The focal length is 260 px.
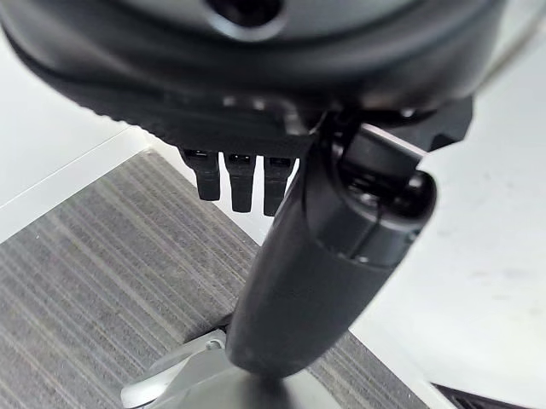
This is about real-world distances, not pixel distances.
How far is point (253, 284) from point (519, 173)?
0.187 meters

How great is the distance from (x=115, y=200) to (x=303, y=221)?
2.310 feet

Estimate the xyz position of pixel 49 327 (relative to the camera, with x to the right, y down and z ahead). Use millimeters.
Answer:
(-482, 234, 521)

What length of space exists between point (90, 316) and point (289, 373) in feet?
2.090

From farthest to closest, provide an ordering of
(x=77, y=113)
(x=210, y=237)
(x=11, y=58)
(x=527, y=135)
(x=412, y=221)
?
(x=210, y=237), (x=77, y=113), (x=11, y=58), (x=527, y=135), (x=412, y=221)

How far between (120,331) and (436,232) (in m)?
0.629

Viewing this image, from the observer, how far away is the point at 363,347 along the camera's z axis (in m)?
0.677

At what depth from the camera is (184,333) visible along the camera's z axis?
0.582 m

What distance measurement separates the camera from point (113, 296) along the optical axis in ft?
1.864

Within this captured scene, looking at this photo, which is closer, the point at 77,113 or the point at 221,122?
the point at 221,122

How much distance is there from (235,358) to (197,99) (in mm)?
90

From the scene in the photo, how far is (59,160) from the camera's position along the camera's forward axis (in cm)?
52.0

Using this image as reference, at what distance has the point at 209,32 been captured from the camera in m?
0.041

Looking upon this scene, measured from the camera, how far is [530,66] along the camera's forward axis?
12.3cm

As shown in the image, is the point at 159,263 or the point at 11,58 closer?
the point at 11,58

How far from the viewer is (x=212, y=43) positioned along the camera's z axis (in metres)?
0.042

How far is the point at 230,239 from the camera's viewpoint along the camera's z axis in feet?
2.216

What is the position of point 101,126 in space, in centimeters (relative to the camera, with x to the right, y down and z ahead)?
(-38.7, -18.6, 54.7)

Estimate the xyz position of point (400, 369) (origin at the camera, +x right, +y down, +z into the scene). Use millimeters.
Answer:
(293, 392, 645)

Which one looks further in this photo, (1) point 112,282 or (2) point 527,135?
(1) point 112,282

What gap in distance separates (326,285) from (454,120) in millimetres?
45

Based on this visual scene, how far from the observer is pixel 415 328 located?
0.448 meters

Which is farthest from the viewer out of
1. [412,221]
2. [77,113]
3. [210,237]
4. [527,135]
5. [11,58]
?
[210,237]
